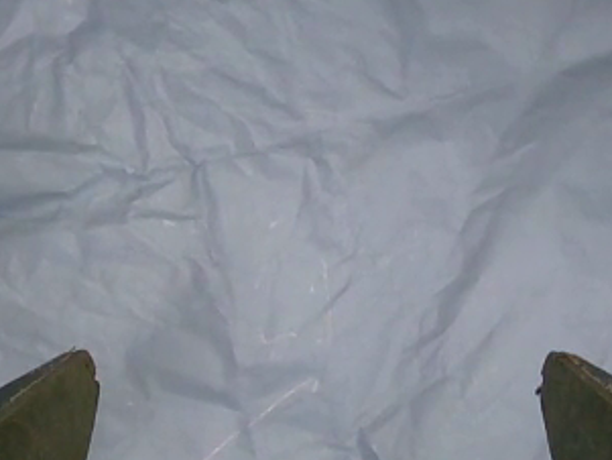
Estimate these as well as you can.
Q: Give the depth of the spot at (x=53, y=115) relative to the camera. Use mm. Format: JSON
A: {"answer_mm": 300}
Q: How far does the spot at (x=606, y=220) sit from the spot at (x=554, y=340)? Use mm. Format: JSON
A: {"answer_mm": 64}
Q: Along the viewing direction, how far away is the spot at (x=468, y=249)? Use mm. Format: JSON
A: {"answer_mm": 364}
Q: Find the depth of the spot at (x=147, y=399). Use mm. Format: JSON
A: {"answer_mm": 318}
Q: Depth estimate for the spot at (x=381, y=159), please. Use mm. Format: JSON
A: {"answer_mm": 348}
